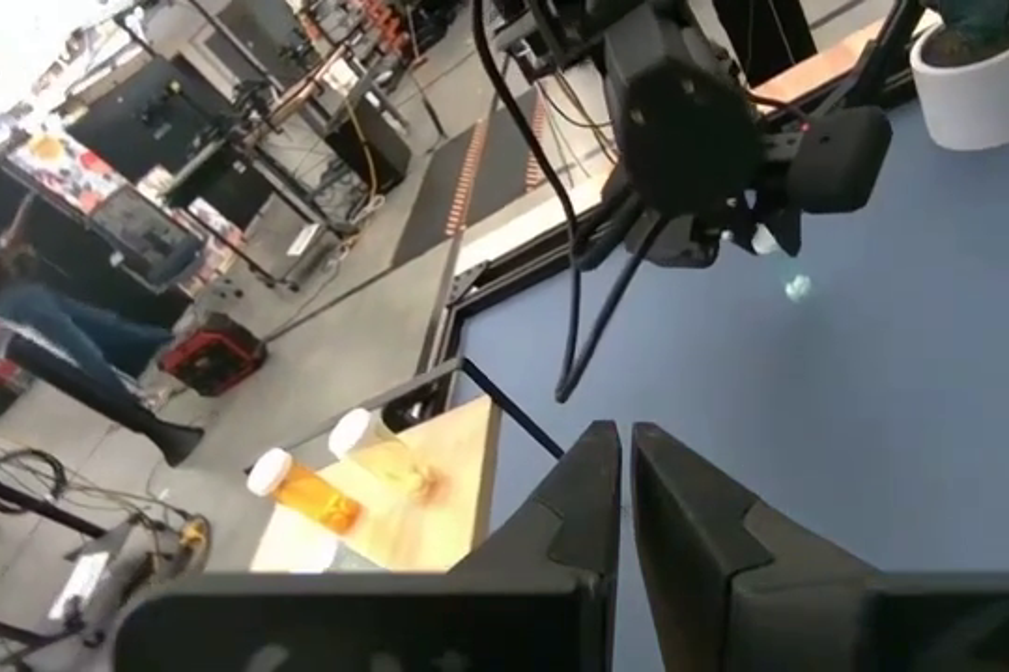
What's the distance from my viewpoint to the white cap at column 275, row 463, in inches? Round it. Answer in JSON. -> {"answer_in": 14}
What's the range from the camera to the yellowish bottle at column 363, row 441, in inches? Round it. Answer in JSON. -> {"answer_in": 12}
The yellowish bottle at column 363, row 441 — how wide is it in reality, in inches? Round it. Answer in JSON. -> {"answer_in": 1}
